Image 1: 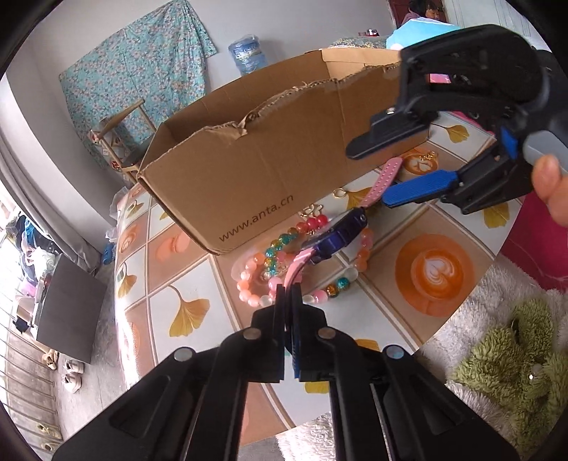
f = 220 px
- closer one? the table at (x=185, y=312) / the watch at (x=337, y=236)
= watch
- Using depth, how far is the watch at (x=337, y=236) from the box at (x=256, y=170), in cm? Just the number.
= 9.2
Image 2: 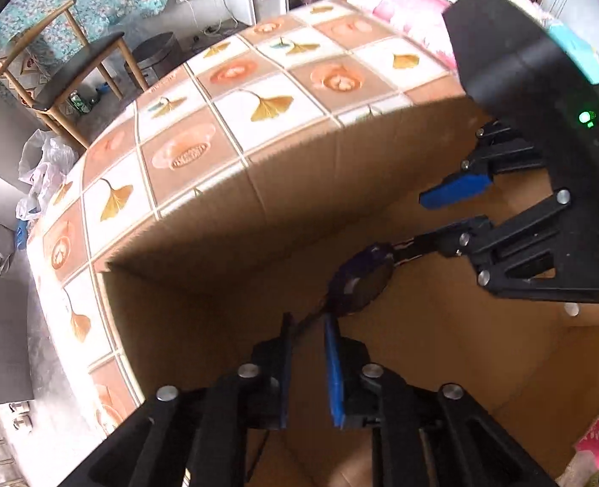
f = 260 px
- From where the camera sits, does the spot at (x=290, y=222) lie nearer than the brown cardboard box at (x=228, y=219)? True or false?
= false
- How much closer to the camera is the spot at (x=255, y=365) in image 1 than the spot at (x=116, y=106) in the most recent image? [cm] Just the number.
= 84.4
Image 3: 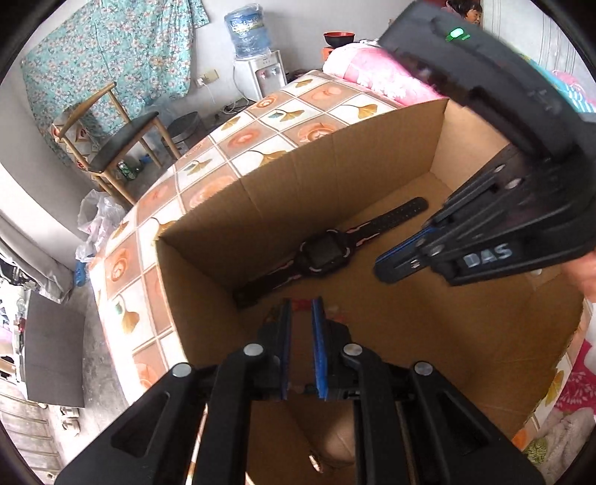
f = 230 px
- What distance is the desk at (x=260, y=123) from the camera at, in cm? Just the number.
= 38.1
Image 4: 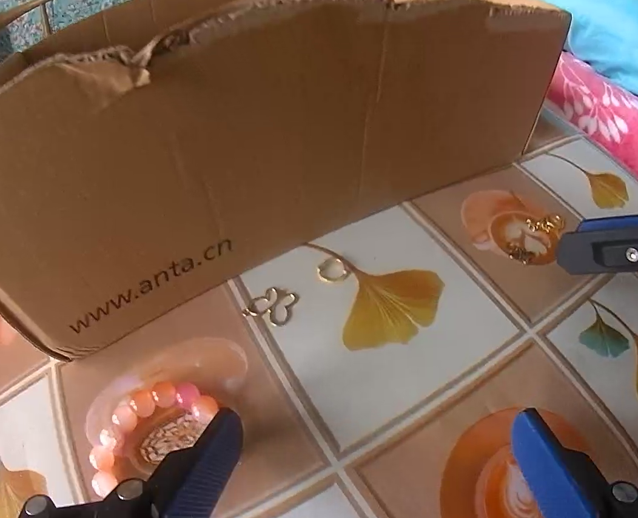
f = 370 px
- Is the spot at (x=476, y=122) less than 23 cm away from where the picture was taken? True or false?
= true
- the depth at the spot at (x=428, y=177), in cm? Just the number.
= 18.6
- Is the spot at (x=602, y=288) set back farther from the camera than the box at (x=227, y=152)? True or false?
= true
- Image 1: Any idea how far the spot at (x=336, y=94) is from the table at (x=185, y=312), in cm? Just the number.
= 23.4
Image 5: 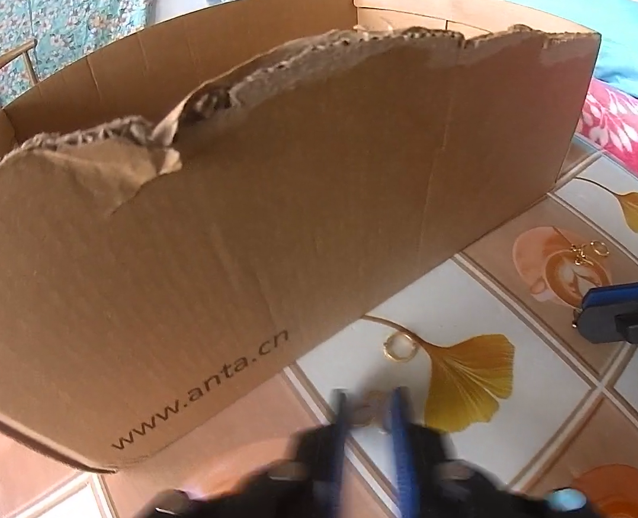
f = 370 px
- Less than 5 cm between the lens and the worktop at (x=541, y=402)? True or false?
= false
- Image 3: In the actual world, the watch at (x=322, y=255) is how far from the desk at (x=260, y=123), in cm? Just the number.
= 31.2
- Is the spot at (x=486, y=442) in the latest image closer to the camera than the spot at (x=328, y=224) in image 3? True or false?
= true
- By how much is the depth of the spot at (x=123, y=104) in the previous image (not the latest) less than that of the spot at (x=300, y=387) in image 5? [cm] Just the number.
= 4.3
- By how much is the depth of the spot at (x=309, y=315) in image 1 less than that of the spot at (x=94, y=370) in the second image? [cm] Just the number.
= 7.6
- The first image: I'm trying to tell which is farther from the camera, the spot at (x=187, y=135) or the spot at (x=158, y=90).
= spot at (x=158, y=90)
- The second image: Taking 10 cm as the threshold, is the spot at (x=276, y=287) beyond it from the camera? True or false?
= true
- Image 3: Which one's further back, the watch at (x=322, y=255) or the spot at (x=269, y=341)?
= watch at (x=322, y=255)
